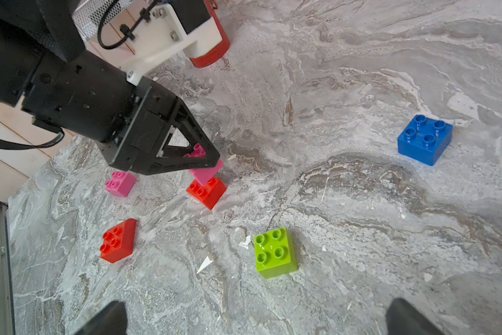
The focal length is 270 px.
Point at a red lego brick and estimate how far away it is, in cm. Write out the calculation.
Pixel: (116, 248)
Edge pixels: (103, 237), (133, 242)
Apparent span = √((133 - 103)² + (242 - 237)²) = 30 px
Real span ≈ 3.9 cm
Depth = focal length · real span / apparent span = 270 · 3.9 / 30 = 35.1 cm
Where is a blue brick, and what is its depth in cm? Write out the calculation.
Pixel: (426, 137)
Edge pixels: (416, 159), (432, 119)
Apparent span = √((432 - 416)² + (159 - 119)²) = 43 px
Real span ≈ 3.7 cm
Depth = focal length · real span / apparent span = 270 · 3.7 / 43 = 23.2 cm
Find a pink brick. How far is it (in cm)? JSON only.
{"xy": [119, 186], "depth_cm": 41.2}
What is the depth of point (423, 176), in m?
0.242
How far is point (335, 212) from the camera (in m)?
0.259
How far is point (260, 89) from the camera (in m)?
0.433
